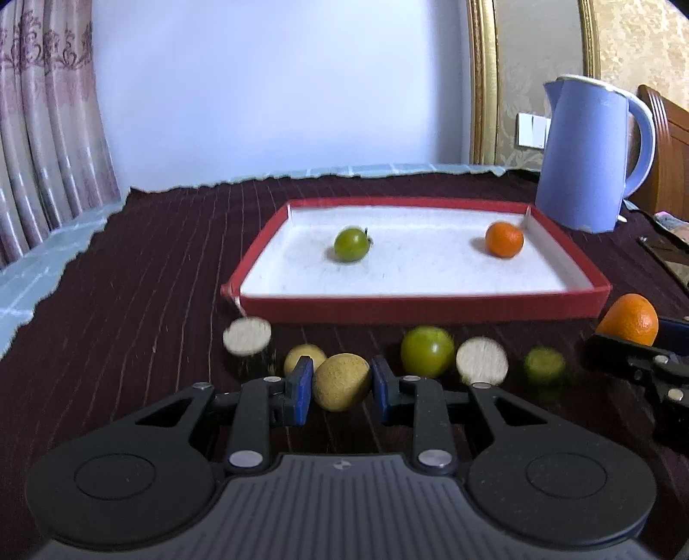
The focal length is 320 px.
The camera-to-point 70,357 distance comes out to 21.3cm.
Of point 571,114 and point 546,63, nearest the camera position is point 571,114.
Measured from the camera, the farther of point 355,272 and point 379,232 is point 379,232.
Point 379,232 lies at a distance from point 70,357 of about 35.4cm.
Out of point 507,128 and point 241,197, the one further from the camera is point 507,128.
